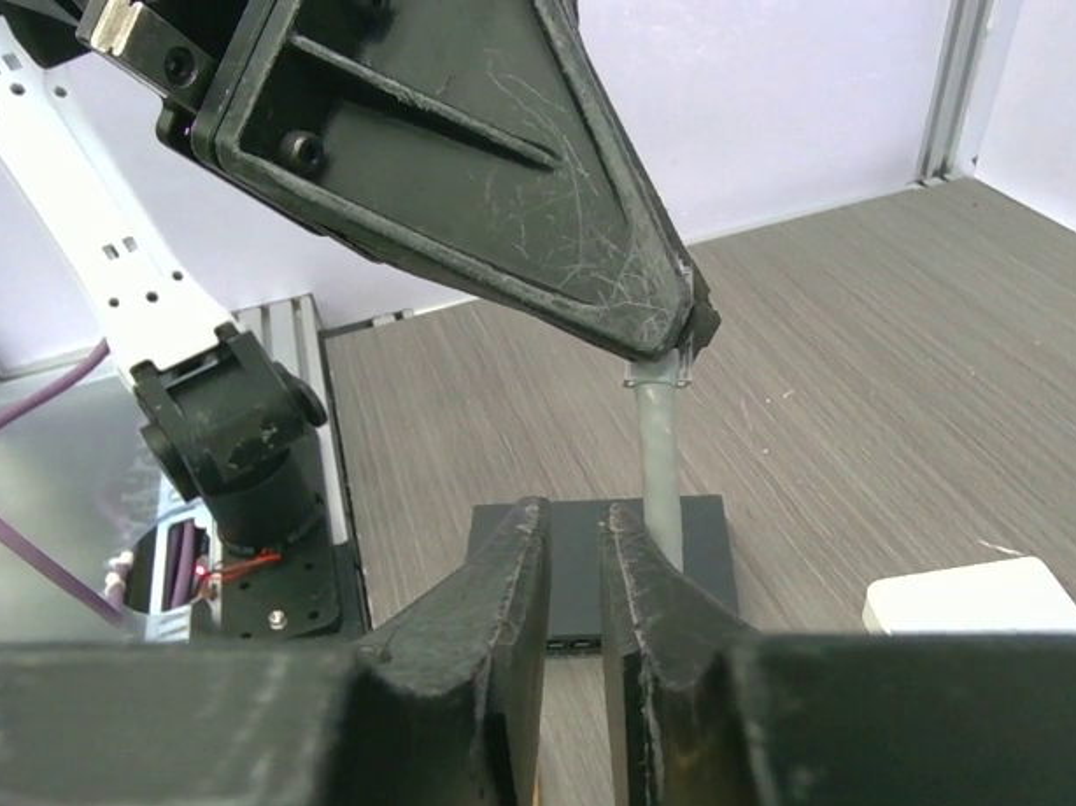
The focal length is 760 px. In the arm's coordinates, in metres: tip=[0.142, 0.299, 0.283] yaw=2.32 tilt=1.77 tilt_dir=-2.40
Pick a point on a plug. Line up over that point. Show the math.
Plug: at (663, 368)
Where the gripper would land: (571, 521)
Gap right in the picture ≈ 0.018 m
Gap up in the picture ≈ -0.001 m
Picture right, in the arm's axes = (cos(yaw), sin(yaw)) = (cos(2.32), sin(2.32)) = (-0.681, 0.732)
Picture up, in the arm's axes = (-sin(yaw), cos(yaw)) = (-0.732, -0.681)
Move = gap right × picture right + gap up × picture up = 0.018 × (-0.681, 0.732) + (-0.001) × (-0.732, -0.681) = (-0.012, 0.014) m
Goal = tip + move = (0.142, 0.299) + (-0.012, 0.014) = (0.130, 0.313) m
Distance to move = √((-0.012)² + 0.014²) = 0.018 m
Already lined up (within 0.02 m)? 0.018 < 0.02, so yes
